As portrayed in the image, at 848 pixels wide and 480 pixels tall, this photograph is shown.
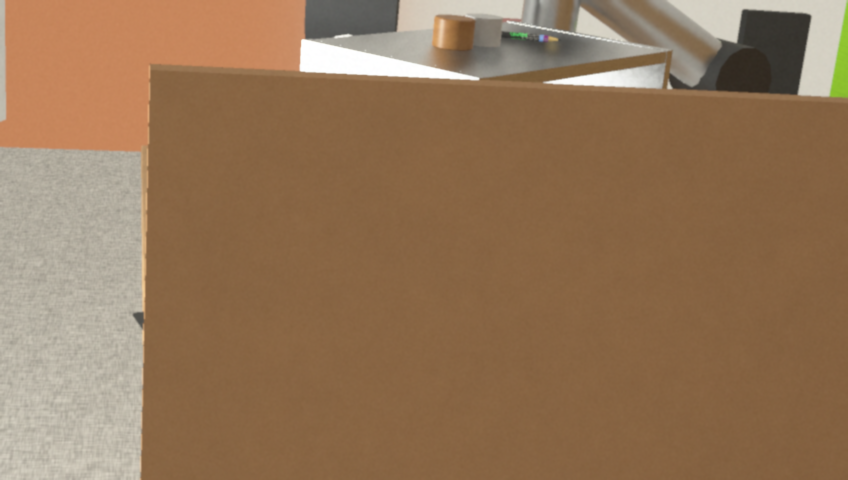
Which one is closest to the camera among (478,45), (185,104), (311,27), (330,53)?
(185,104)

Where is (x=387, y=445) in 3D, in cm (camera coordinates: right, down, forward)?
(-2.4, 13.6, 84.5)

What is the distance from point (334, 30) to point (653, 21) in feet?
1.555

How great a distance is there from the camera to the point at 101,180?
5.371 meters

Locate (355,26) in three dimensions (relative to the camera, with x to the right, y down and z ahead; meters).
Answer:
(-0.087, -0.271, 1.615)

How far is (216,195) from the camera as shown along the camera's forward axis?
768 mm

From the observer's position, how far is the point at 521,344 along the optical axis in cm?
84.3

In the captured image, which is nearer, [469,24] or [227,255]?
[227,255]

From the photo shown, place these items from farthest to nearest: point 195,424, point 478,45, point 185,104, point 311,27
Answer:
point 311,27 → point 478,45 → point 195,424 → point 185,104

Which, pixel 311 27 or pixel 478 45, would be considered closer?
pixel 478 45

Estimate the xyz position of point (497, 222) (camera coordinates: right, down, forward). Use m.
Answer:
(0.047, -0.011, 0.812)

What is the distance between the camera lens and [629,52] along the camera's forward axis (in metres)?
1.388

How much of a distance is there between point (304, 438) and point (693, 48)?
1.170 meters

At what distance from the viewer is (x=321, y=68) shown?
1261 millimetres

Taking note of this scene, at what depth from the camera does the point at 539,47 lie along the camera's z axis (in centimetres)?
136.5

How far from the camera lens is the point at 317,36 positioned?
5.354 feet

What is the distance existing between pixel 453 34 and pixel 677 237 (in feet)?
1.669

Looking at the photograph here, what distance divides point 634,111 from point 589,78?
27.26 inches

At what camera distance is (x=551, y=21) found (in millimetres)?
1762

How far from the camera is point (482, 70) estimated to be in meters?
1.191

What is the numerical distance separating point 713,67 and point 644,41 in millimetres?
108

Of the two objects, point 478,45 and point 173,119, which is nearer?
point 173,119

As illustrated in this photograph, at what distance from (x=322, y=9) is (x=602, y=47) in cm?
38.9
